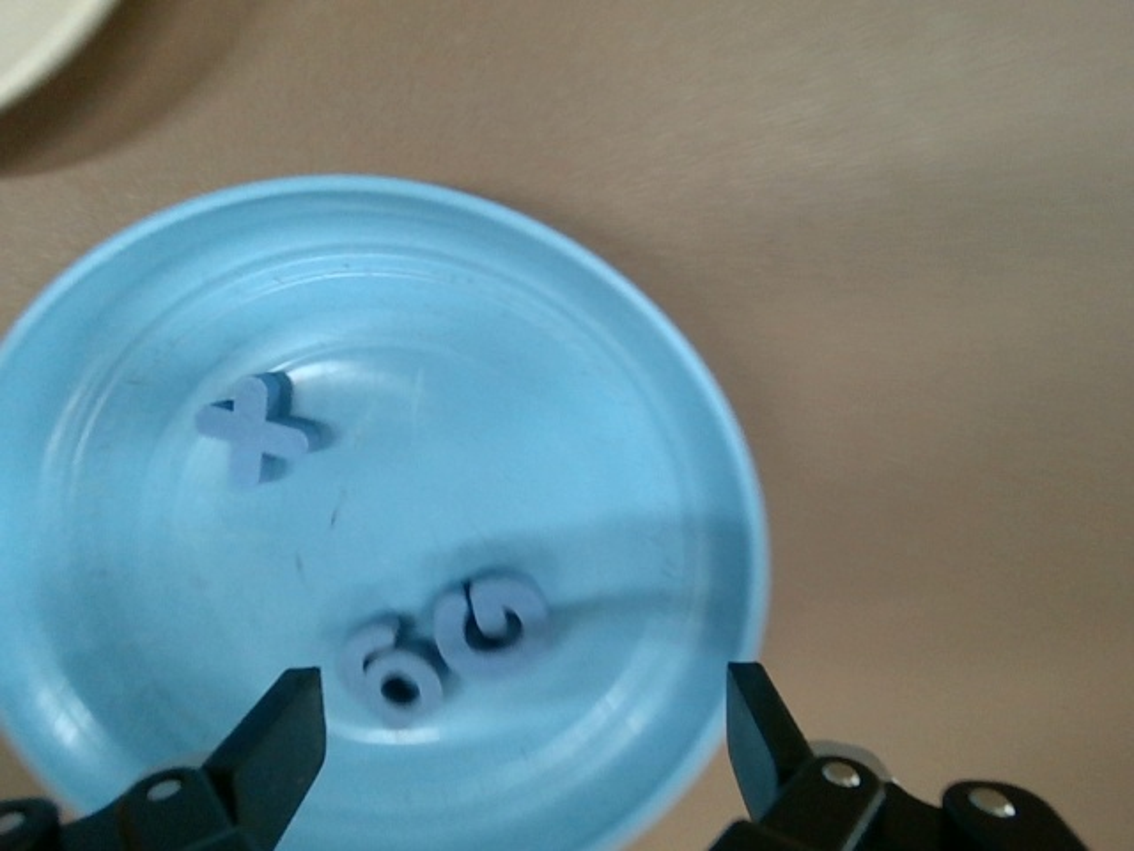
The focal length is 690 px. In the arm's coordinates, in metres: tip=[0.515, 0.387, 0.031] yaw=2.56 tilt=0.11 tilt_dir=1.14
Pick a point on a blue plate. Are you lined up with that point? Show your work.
Blue plate: pixel (583, 357)
Going straight down, the gripper lands at: (529, 619)
Offset right in the picture ≈ 0.015 m
Offset up in the picture ≈ 0.073 m
Picture right, in the arm's axes = (cos(yaw), sin(yaw)) = (cos(2.56), sin(2.56)) = (-0.836, 0.549)
Picture up, in the arm's axes = (-sin(yaw), cos(yaw)) = (-0.549, -0.836)
Move = offset right * picture right + offset up * picture up = 0.015 * (-0.836, 0.549) + 0.073 * (-0.549, -0.836) = (-0.053, -0.053) m
New position = tip + move = (0.515, 0.387) + (-0.053, -0.053) = (0.462, 0.334) m
Length of the move = sqrt((-0.053)^2 + (-0.053)^2) = 0.075 m
Lined up (within 0.02 m)? 0.075 >= 0.02, so no
